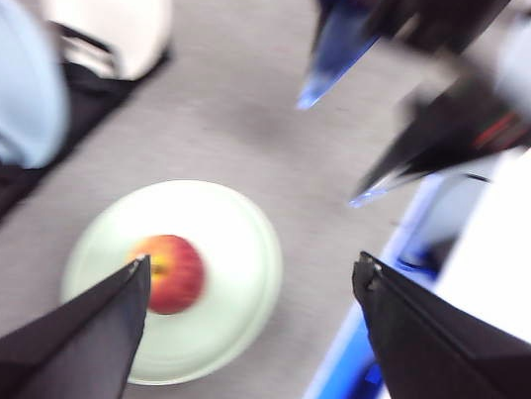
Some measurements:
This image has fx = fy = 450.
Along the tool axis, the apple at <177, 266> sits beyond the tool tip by 24 cm.
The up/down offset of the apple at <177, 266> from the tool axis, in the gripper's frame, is 15 cm down.
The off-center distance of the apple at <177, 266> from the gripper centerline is 7 cm to the left.
